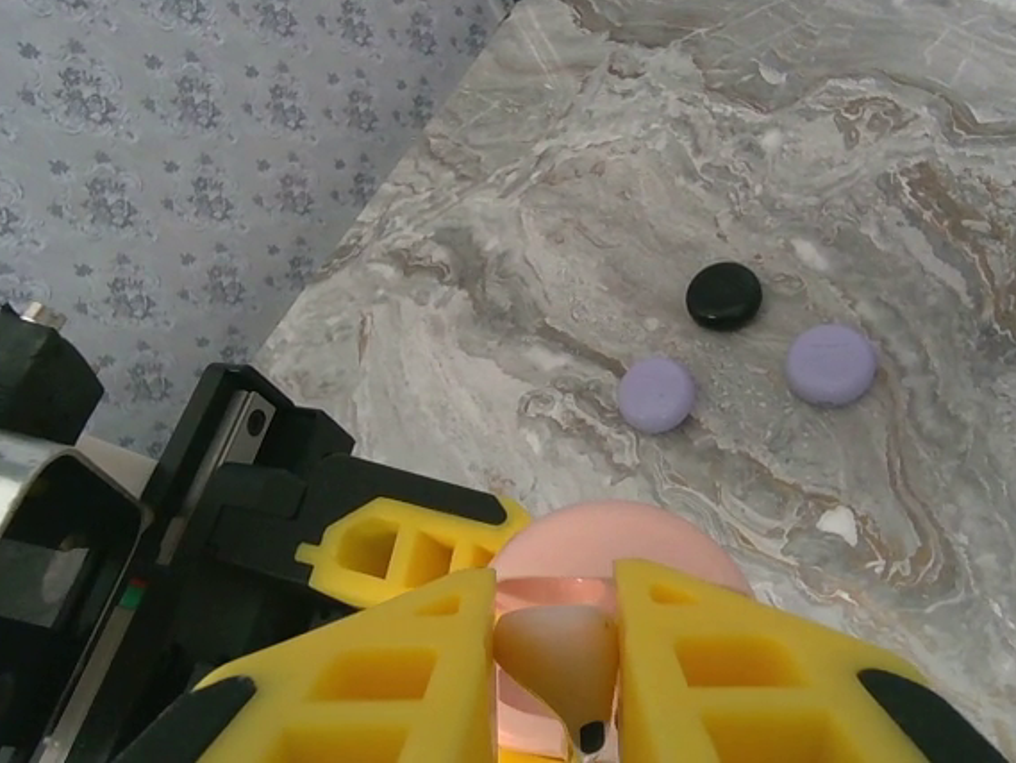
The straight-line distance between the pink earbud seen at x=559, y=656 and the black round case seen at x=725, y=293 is 15 inches.
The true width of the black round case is 2 inches.
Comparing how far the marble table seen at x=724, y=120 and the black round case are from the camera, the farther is the marble table.
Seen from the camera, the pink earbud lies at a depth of 3 inches.
